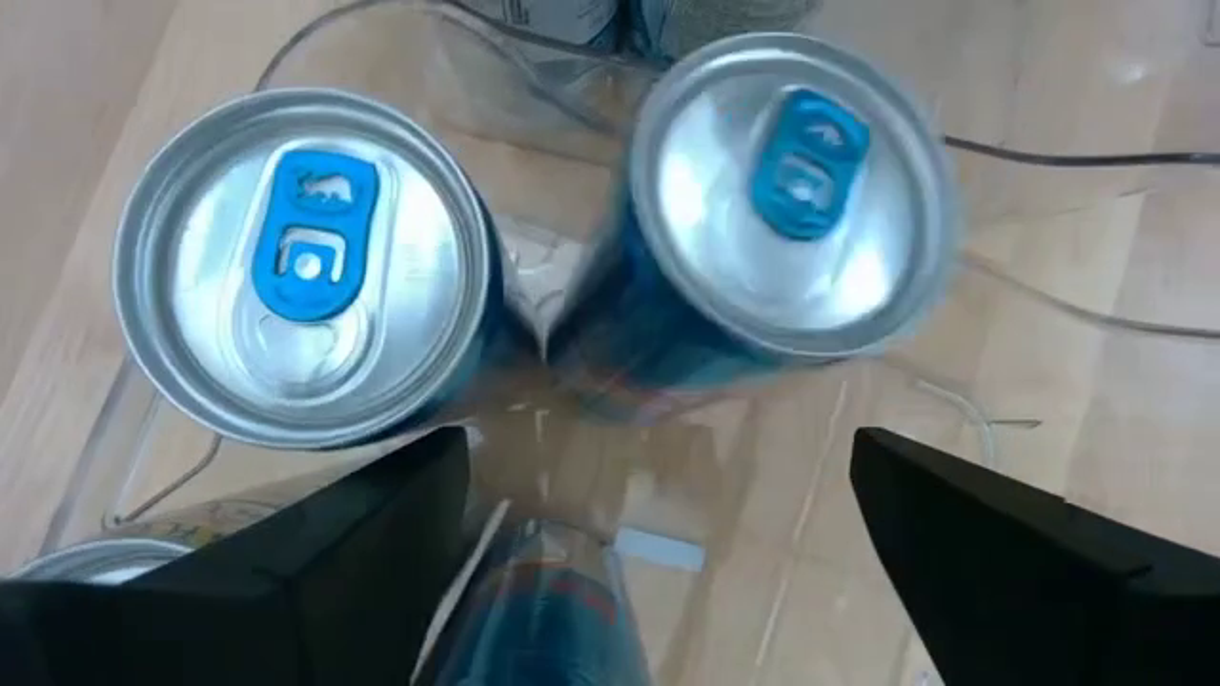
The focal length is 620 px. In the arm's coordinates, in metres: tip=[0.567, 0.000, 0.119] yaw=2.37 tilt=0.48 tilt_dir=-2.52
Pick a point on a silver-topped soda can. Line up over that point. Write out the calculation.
Silver-topped soda can: pixel (769, 263)
Spot straight below the gripper: (616, 440)
Offset right in the image ≈ 0.007 m
Offset up in the image ≈ 0.025 m
Image right, in the arm's axes = (cos(yaw), sin(yaw)) = (cos(2.37), sin(2.37)) = (-0.717, 0.697)
Image up, in the arm's axes = (-sin(yaw), cos(yaw)) = (-0.697, -0.717)
Move = offset right · image right + offset up · image up = 0.007 · (-0.717, 0.697) + 0.025 · (-0.697, -0.717) = (-0.022, -0.013) m
Goal = tip + move = (0.567, 0.000) + (-0.022, -0.013) = (0.545, -0.013) m
Distance to move = √((-0.022)² + (-0.013)²) = 0.026 m
Lined up before the move (within 0.02 m)? 0.026 ≥ 0.02, so no
